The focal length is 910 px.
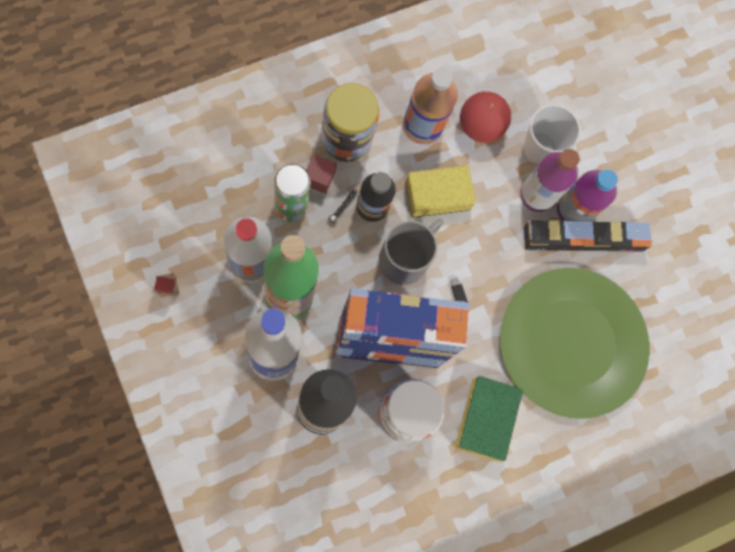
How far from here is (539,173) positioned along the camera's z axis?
4.567ft

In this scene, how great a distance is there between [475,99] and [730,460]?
0.69 m

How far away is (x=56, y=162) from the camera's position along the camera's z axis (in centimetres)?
143.7

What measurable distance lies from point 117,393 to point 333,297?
96.8 cm

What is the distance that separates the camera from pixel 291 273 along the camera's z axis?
1197 mm

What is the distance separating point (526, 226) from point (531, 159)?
12.2cm

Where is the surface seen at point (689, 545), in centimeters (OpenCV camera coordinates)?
(43.6, 36.5, 125.6)

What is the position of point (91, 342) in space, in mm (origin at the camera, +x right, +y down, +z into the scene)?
(-679, 162, 2207)

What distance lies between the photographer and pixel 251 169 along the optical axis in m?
1.47

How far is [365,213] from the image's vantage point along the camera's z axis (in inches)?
56.62

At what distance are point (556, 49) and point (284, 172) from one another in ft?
1.84

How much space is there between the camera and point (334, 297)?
1432 millimetres

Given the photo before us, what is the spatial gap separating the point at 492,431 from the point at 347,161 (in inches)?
19.05

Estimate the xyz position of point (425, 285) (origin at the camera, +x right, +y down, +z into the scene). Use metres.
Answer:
(0.091, 0.014, 1.451)

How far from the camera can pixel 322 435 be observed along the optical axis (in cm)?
138.1

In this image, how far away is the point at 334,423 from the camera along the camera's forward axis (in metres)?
1.20

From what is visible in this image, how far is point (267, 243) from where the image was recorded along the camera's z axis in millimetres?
1297
